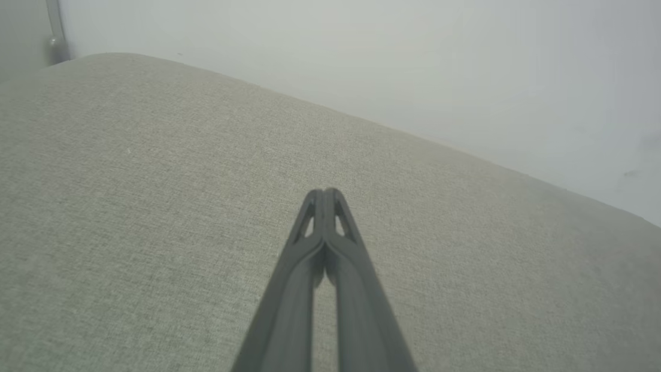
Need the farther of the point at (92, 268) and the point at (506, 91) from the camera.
That's the point at (506, 91).
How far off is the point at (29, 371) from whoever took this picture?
Looks like 0.141 m.
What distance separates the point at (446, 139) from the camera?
Depth: 0.693 m.
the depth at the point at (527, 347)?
Somewhere near 0.221 m.
